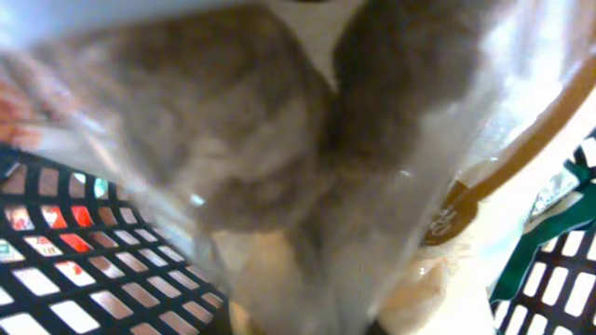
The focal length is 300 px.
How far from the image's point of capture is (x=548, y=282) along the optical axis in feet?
0.667

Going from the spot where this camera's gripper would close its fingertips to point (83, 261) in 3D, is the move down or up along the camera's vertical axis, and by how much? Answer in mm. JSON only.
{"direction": "down", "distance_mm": 34}

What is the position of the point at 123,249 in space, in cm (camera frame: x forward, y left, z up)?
(24.7, 14.2, -6.9)

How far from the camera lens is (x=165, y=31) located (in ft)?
0.717

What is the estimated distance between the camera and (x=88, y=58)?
0.219 m

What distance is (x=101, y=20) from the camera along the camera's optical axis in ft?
0.715

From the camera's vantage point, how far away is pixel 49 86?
8.60 inches

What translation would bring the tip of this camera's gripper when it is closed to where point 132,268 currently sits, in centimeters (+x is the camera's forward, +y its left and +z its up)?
(14.0, 12.7, -4.5)

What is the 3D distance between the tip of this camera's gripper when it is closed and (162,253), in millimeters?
213

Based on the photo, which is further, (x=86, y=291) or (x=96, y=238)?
(x=96, y=238)

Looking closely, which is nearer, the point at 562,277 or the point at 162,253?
the point at 562,277

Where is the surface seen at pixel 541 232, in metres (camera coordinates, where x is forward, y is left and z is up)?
(0.209, -0.172, -0.046)

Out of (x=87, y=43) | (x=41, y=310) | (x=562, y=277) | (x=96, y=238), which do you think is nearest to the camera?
(x=41, y=310)

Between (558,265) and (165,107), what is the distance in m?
0.295

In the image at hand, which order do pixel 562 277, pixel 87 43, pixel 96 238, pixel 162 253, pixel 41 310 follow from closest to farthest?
pixel 41 310 < pixel 562 277 < pixel 87 43 < pixel 96 238 < pixel 162 253

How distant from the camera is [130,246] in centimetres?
25.5

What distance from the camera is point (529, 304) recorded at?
209 mm

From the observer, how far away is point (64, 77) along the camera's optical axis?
0.219 m

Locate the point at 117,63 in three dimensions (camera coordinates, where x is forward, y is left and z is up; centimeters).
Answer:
(22.0, 13.0, 7.6)

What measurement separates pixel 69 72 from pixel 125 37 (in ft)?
0.158

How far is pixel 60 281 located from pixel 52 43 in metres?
0.166

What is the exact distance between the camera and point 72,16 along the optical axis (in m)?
0.216

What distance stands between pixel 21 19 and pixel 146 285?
0.680 feet

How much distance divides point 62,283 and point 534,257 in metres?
0.328

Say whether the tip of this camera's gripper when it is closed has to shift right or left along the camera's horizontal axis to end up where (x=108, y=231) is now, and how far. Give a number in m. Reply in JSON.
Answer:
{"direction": "left", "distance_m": 0.160}

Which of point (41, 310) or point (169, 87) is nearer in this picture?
point (41, 310)

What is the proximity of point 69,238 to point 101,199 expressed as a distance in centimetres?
6.2
